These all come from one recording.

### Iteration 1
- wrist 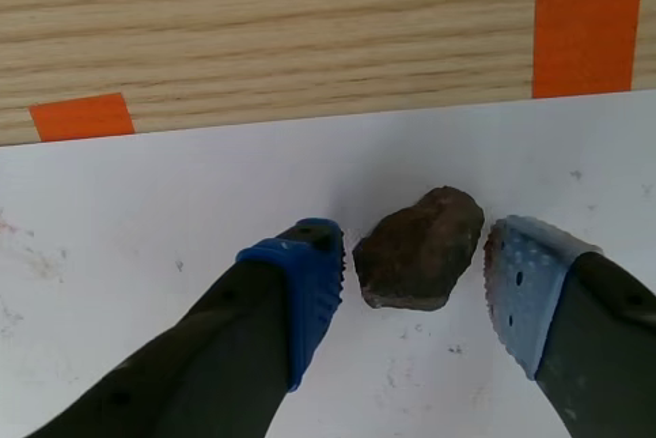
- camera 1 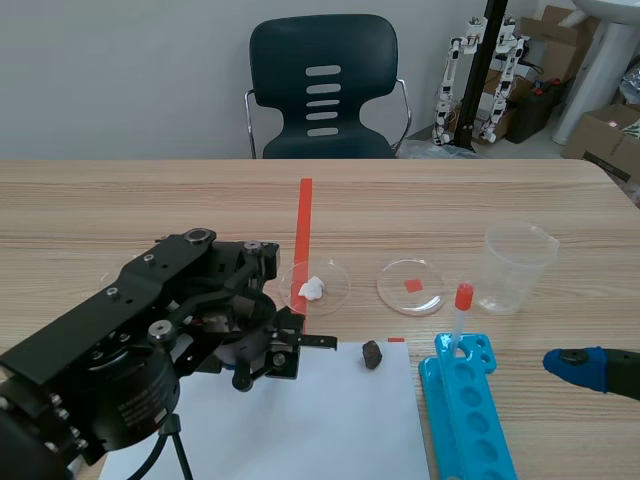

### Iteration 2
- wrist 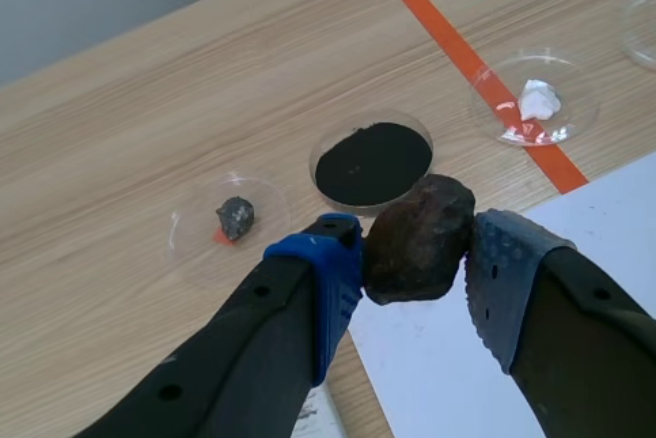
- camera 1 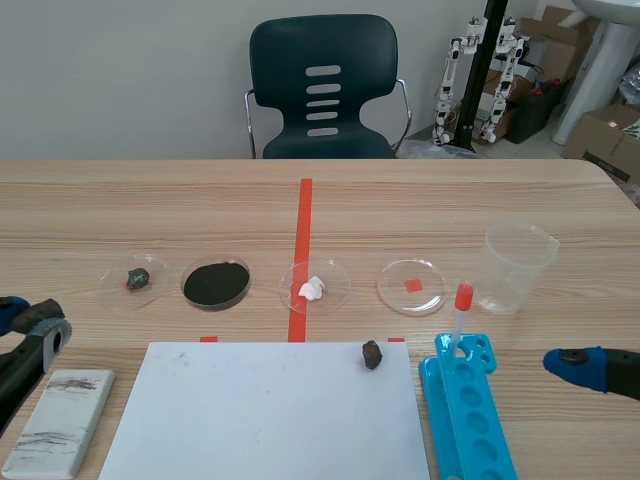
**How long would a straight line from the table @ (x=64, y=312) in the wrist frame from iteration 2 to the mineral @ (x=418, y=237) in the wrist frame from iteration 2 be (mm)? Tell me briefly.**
Roughly 324 mm.

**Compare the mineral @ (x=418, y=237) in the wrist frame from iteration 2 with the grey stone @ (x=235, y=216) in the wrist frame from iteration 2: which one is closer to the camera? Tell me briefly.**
Looks like the mineral.

